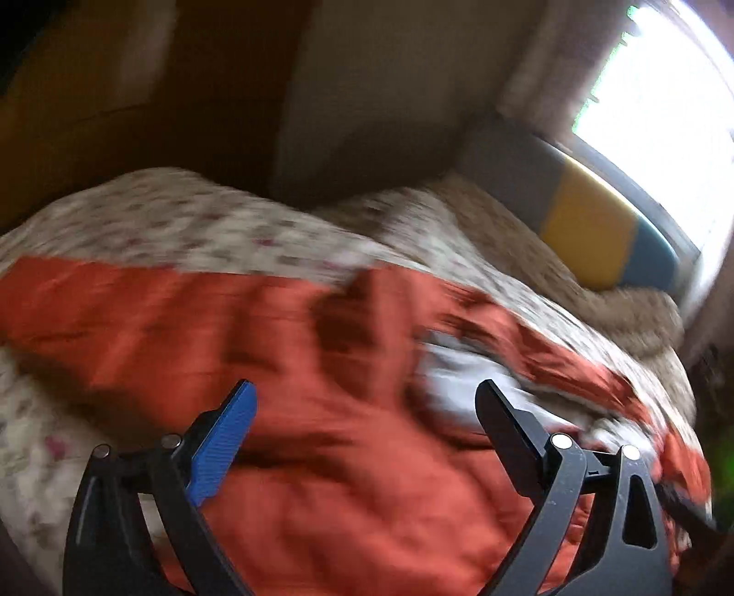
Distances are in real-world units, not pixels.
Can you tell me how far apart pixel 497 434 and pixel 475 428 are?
9.1 centimetres

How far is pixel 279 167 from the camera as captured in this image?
4.820 ft

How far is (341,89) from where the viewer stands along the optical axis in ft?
3.603

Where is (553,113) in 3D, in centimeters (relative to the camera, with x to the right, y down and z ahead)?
(70.4, -72.4, 70.3)

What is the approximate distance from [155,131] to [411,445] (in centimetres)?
119.5

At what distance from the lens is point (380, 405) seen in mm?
165

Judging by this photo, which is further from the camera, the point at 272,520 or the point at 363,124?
the point at 363,124

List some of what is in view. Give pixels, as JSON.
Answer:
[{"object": "dark wooden wall", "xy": [115, 114]}]

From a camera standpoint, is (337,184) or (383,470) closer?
(383,470)

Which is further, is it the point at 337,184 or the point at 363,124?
the point at 337,184

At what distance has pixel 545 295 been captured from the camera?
81.6 cm

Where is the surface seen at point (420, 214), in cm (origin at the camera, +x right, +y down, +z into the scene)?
(12.0, -20.6, 61.2)

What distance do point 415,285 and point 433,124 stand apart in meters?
1.136

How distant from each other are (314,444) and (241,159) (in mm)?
1487

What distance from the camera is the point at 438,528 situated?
0.110 metres

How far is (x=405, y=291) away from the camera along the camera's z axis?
24.0cm

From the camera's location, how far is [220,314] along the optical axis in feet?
0.620

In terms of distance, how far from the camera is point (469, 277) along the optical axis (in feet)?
1.767
